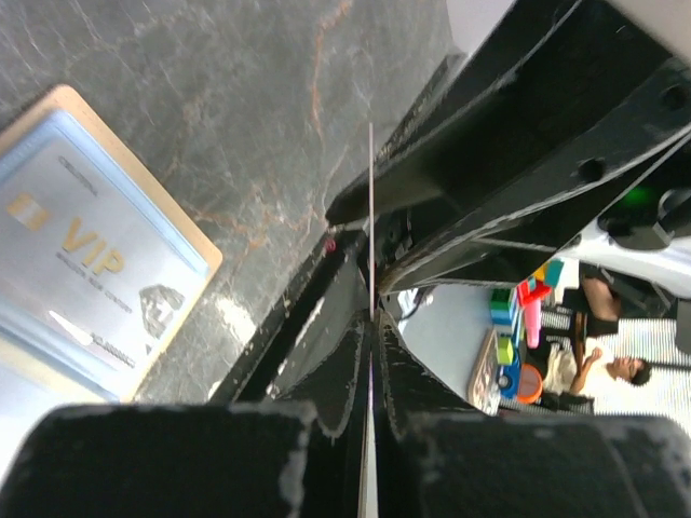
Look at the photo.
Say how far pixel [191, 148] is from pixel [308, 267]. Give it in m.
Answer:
0.123 m
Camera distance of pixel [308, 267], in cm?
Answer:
33.2 cm
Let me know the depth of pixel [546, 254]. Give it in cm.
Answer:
18.9 cm
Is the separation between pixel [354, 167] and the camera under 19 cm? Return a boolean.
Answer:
false
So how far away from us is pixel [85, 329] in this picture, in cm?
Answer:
18.7 cm
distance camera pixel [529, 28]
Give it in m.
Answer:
0.163 m
